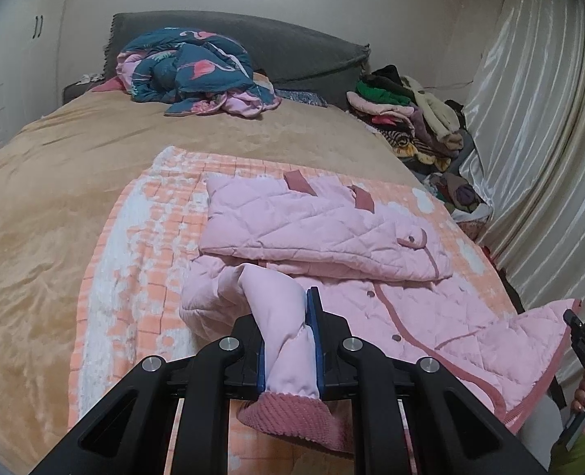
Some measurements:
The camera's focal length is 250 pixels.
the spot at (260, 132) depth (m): 0.92
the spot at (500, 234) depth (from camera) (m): 1.33
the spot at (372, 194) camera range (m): 0.75
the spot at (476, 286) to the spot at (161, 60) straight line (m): 1.65
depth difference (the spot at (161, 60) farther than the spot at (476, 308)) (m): 0.53
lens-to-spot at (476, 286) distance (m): 0.53
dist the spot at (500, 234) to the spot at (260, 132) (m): 1.70
